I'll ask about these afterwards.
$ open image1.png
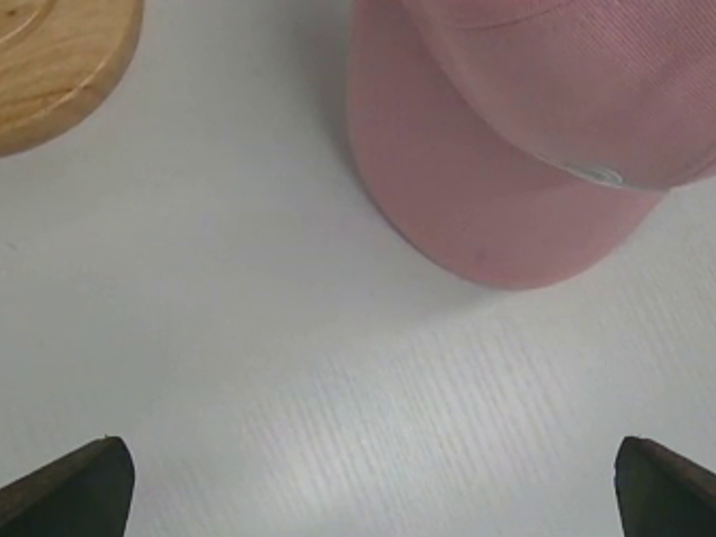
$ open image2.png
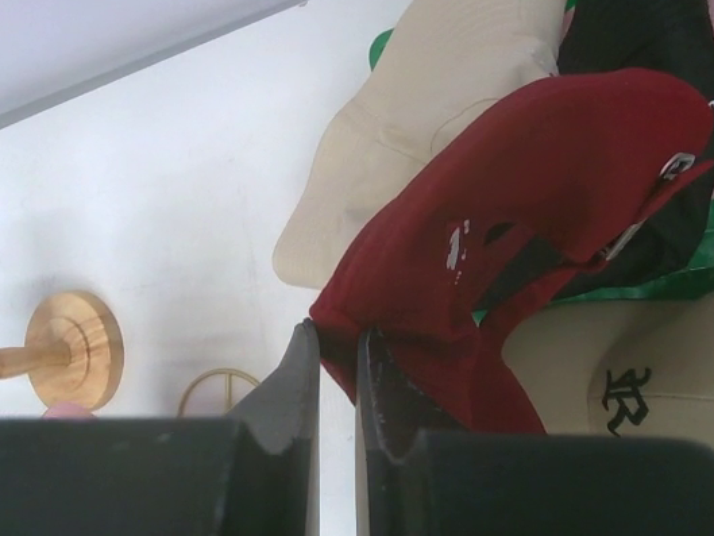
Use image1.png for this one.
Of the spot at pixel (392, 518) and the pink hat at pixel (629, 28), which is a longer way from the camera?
The spot at pixel (392, 518) is further.
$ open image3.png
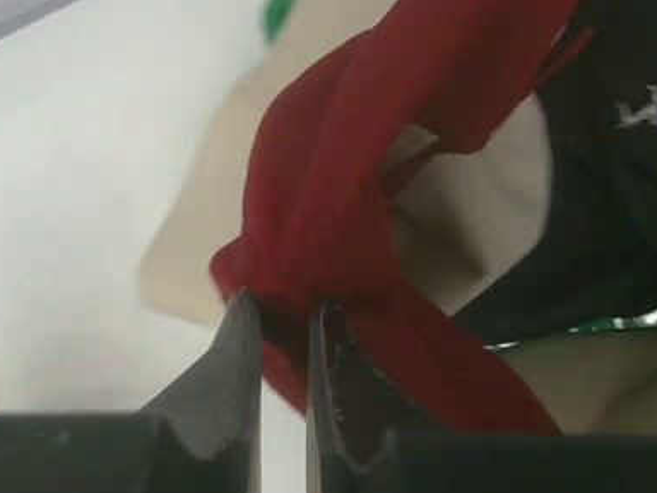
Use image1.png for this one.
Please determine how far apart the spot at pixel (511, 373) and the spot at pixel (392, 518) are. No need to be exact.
It's about 3 inches.
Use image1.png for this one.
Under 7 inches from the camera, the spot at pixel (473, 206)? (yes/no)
no
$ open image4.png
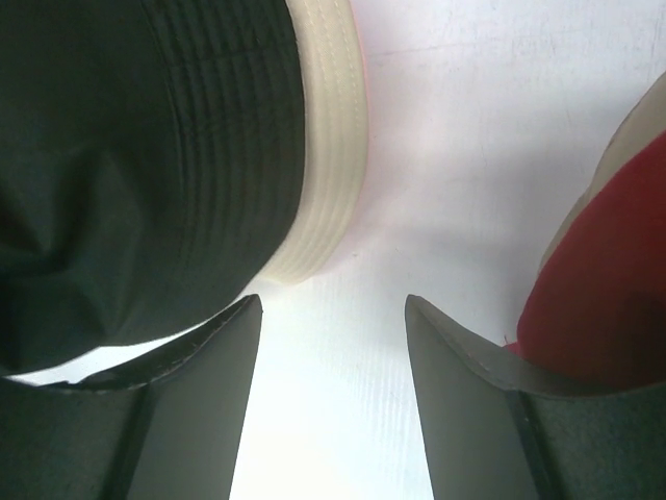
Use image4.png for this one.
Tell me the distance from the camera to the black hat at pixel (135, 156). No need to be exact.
Roughly 6 inches.
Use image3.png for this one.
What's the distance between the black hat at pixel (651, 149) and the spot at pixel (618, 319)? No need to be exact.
roughly 4 inches
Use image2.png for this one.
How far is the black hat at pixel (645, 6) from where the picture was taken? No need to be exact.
That's 12 inches.
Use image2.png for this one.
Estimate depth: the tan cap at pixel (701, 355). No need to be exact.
I'd estimate 12 inches.
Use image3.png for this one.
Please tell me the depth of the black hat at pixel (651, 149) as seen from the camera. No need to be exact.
Somewhere near 12 inches.
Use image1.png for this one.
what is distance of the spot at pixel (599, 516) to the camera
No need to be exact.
About 14 inches from the camera.
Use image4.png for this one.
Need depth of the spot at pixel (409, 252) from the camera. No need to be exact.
Roughly 11 inches from the viewpoint.
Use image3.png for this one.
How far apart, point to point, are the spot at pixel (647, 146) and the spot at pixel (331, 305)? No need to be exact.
My estimate is 9 inches.
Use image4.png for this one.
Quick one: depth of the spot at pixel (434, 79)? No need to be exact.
Close to 10 inches.
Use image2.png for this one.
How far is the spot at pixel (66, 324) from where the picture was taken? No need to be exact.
Maybe 25 inches.
